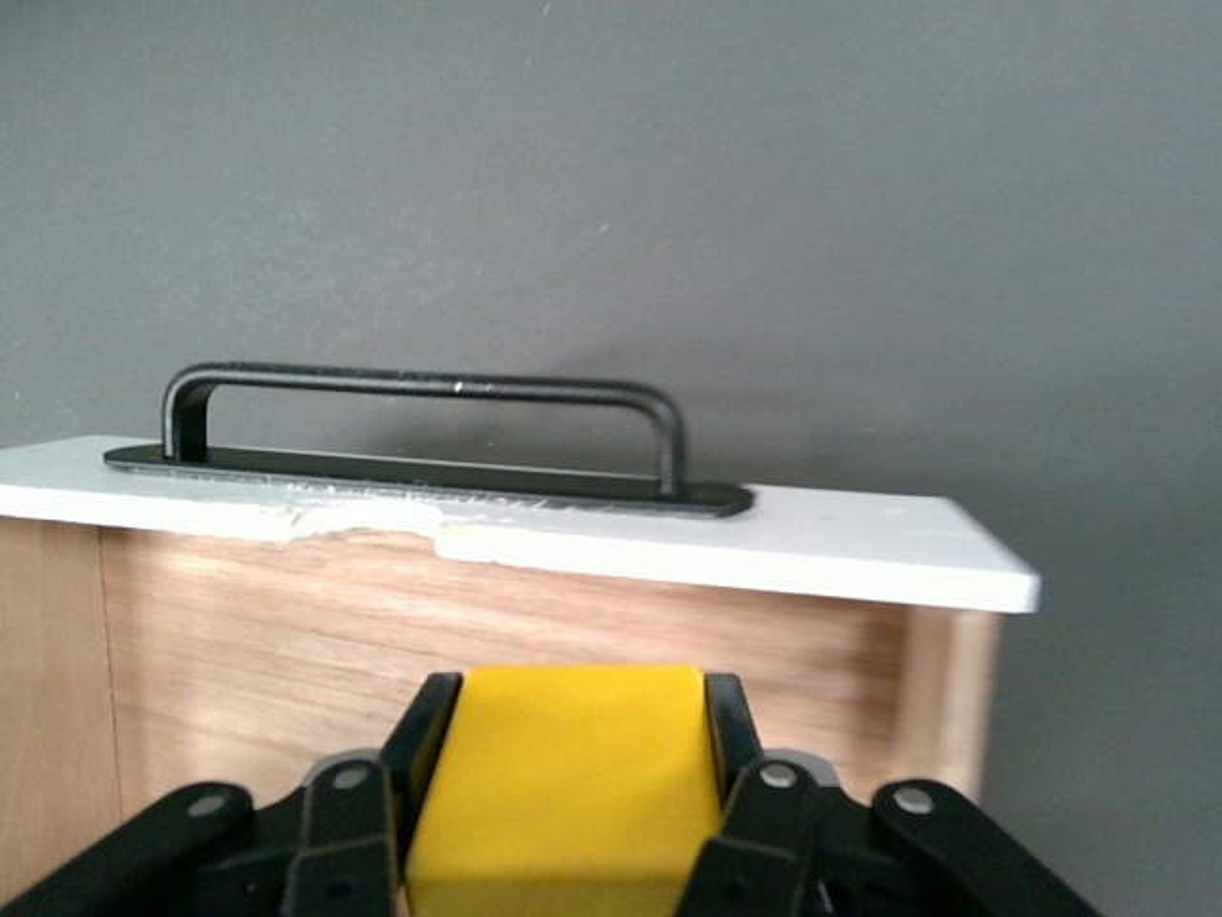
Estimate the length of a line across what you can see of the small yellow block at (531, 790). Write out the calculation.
True span ≈ 4.7 cm
Edge pixels: (428, 790), (716, 790)
Span in the image = 716 - 428 = 288 px
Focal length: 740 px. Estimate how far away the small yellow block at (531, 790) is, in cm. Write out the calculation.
Depth = focal length × true span / span in the image = 740 × 4.7 / 288 = 12.1 cm
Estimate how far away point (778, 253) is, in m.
0.328
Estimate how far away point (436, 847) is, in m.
0.108
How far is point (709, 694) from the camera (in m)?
0.146
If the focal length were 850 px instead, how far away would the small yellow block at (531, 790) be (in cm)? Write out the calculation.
Depth = focal length × true span / span in the image = 850 × 4.7 / 288 = 13.9 cm
